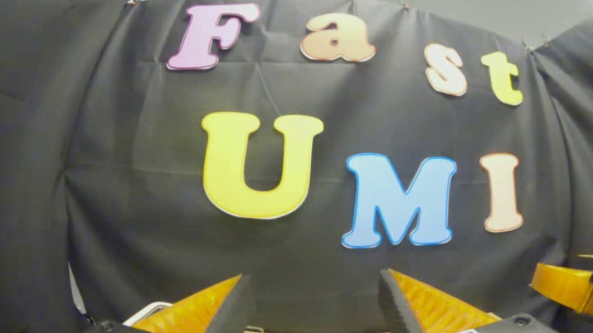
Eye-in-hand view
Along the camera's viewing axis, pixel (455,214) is 73.5 centimeters out.
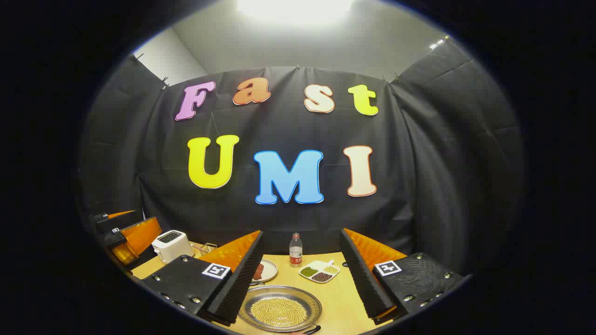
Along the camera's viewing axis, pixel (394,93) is 85.6 centimeters out.
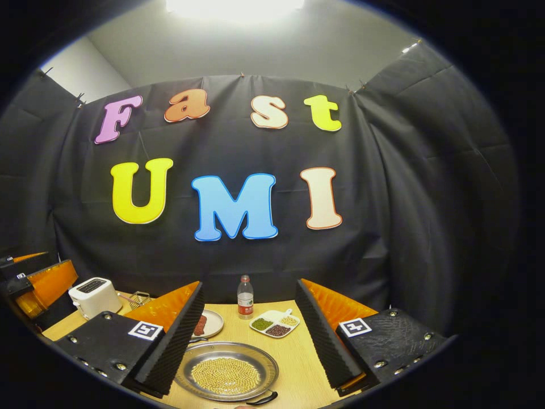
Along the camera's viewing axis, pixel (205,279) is 70.1 centimeters out.
